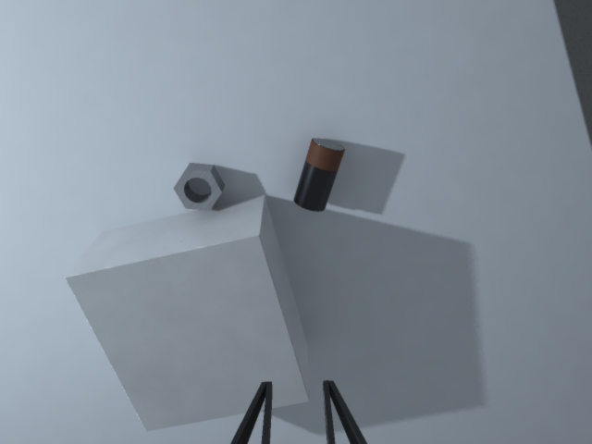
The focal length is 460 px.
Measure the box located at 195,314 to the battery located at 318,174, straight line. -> 13.5 cm
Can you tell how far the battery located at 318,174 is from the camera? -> 33.4 cm
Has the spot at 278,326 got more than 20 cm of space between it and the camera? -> yes
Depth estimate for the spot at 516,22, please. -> 31.6 cm
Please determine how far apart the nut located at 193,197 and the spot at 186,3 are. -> 13.8 cm
